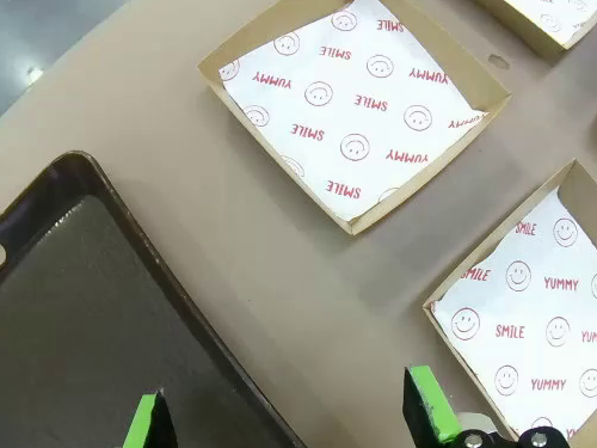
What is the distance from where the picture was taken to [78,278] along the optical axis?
25.5 centimetres

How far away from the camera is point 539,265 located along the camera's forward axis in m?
0.235

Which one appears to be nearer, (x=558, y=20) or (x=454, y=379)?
(x=454, y=379)

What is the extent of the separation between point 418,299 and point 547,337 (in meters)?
0.087

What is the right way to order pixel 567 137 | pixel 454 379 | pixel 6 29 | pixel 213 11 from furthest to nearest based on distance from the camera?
1. pixel 6 29
2. pixel 213 11
3. pixel 567 137
4. pixel 454 379

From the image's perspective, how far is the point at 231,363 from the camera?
23.3 centimetres

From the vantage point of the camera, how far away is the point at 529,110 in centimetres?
25.6

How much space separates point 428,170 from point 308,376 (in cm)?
13.9

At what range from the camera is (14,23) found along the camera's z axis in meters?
0.998

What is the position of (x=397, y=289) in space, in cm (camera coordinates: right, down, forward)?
(5.6, 3.7, 24.0)

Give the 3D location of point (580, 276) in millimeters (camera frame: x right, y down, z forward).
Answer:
(178, 30, 231)

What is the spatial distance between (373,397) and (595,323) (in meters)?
0.151

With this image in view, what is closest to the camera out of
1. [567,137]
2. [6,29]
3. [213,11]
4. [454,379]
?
[454,379]

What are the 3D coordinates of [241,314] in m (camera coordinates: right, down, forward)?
(-0.033, 0.052, 0.244)

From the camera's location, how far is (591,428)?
20.6 centimetres

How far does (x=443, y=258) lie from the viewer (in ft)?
0.791

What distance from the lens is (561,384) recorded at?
0.218 metres

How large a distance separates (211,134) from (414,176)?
0.130m

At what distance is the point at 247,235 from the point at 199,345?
0.070m

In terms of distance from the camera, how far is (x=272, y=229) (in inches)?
9.98

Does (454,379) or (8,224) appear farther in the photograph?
(8,224)

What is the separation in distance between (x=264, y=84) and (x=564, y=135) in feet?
0.671

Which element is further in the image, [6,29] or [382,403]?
[6,29]
